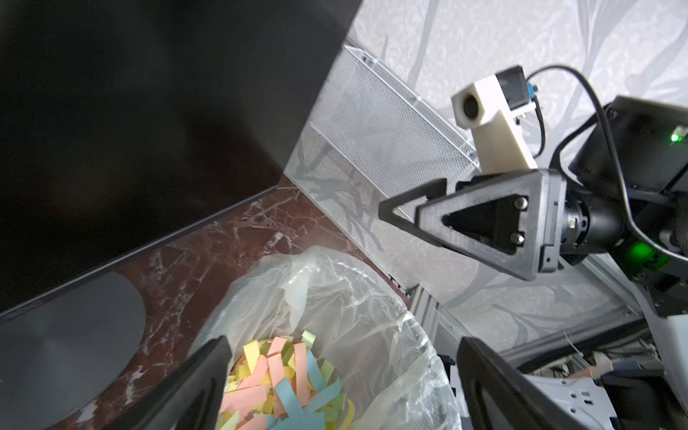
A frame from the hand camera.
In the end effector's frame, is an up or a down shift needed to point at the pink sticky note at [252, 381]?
down
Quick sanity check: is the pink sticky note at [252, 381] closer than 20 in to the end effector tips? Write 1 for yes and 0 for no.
1
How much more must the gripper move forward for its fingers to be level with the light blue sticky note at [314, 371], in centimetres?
about 17.1 cm
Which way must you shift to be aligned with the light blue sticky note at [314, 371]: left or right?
left
